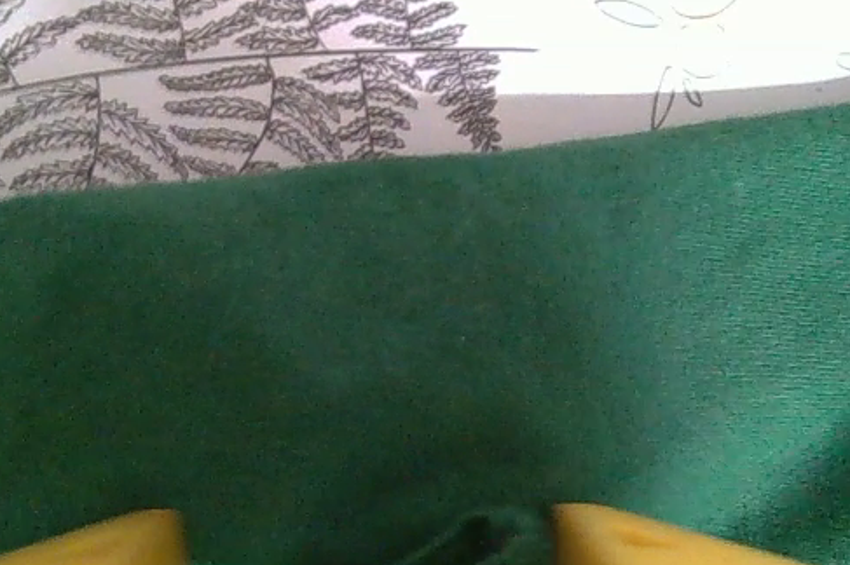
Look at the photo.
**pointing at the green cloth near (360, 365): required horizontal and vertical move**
0 centimeters left; 2 centimeters up

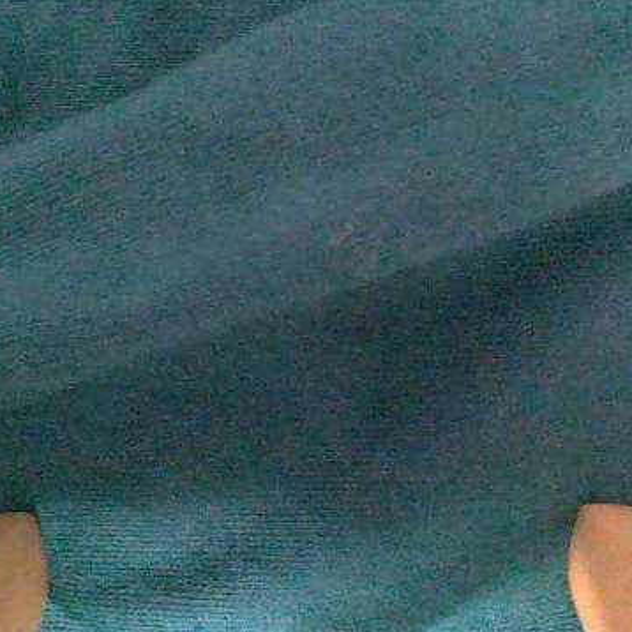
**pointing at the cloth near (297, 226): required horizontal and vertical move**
0 centimeters left; 4 centimeters up

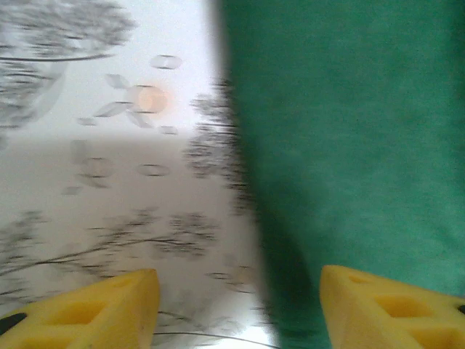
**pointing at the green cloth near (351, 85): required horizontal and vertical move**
4 centimeters right; 6 centimeters up

